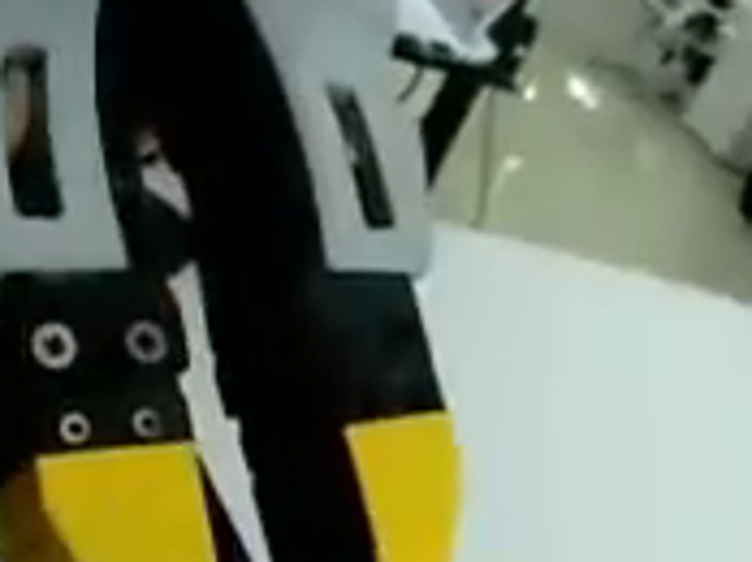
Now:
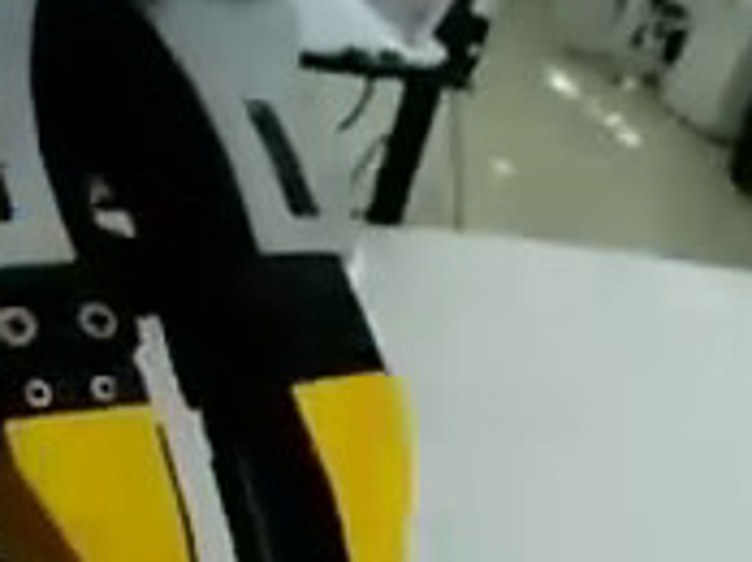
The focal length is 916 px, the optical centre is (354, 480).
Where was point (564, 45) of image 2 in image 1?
[590, 55]
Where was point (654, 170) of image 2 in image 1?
[666, 189]
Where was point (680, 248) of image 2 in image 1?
[685, 272]
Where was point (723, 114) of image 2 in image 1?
[741, 143]
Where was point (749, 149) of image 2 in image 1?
out of view
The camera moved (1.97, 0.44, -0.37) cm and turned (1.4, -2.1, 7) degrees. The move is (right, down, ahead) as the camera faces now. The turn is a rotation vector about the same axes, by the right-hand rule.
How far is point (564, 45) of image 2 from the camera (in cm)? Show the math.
Match in image 1: (590, 55)
Lens distortion: too large to triangulate
Depth ≈ 415.2 cm
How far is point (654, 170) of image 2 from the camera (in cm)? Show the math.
Match in image 1: (666, 189)
Lens distortion: too large to triangulate
Depth ≈ 318.0 cm
